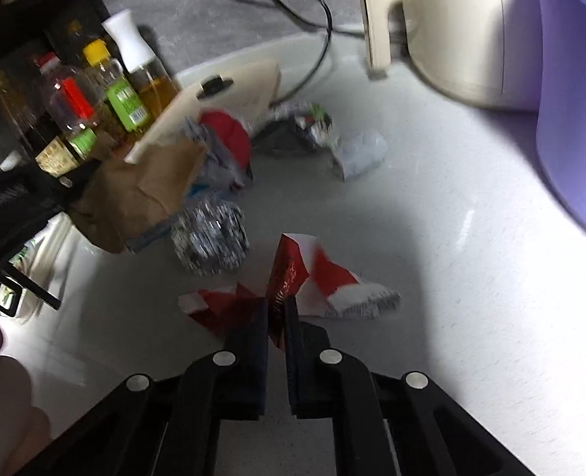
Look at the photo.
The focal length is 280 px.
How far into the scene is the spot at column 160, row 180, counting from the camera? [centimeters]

Somewhere near 13cm.

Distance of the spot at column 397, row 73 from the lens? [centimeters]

Approximately 30cm.

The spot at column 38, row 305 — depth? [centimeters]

The depth is 22cm.

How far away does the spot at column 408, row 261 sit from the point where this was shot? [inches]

Roughly 6in.

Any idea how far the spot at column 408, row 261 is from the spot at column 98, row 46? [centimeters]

About 47cm.

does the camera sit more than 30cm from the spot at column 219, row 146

no

